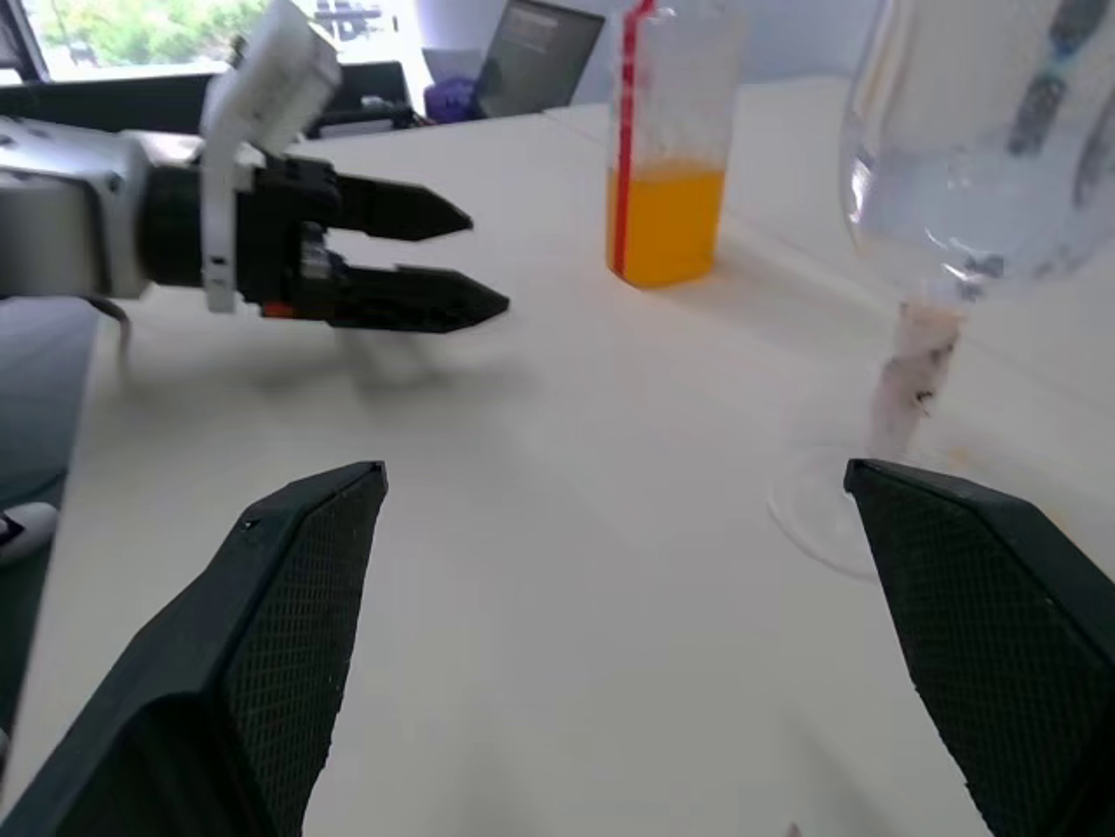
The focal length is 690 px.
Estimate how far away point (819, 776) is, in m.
0.158
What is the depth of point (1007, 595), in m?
0.068
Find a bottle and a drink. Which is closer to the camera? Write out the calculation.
Bottle: at (680, 51), depth ≈ 32.7 cm
Drink: at (668, 239), depth ≈ 37.7 cm
Comparison: 32.7 < 37.7
Closer to the camera: bottle
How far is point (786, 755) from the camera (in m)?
0.164
